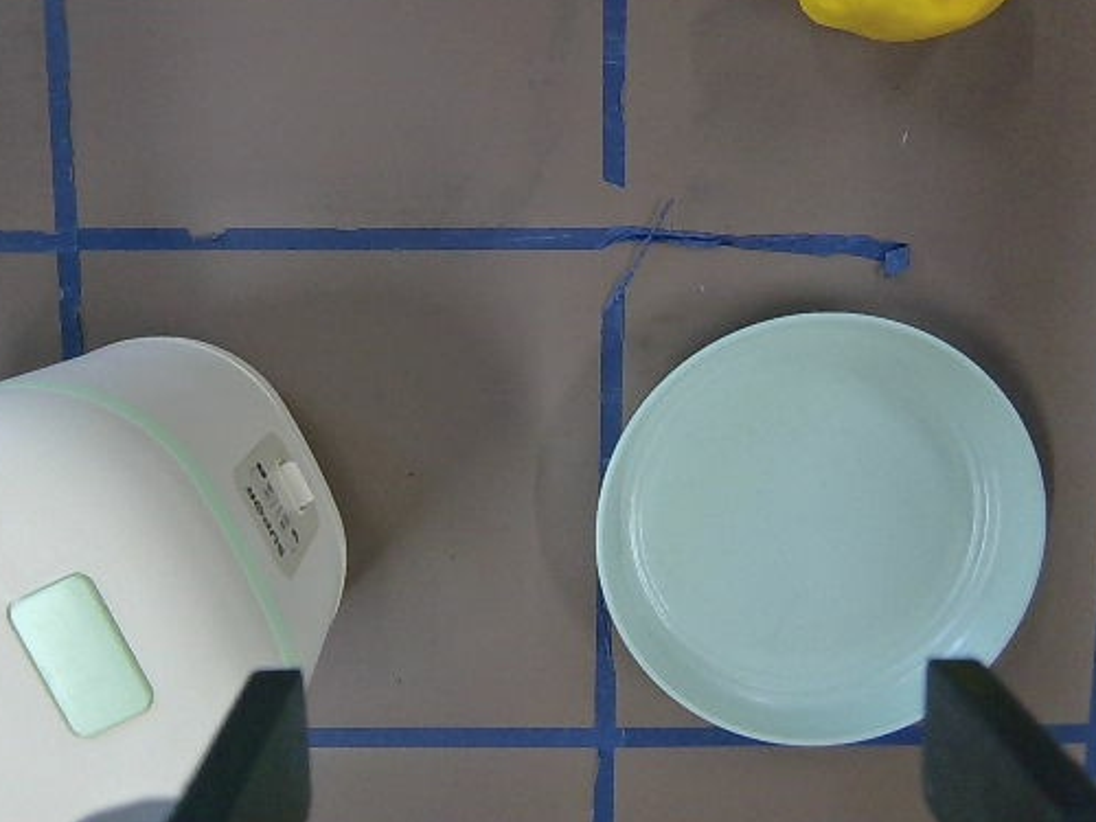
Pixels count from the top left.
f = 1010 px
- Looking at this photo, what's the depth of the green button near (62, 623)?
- 283 mm
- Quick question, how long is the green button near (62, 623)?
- 44 mm
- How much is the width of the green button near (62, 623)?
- 26 mm
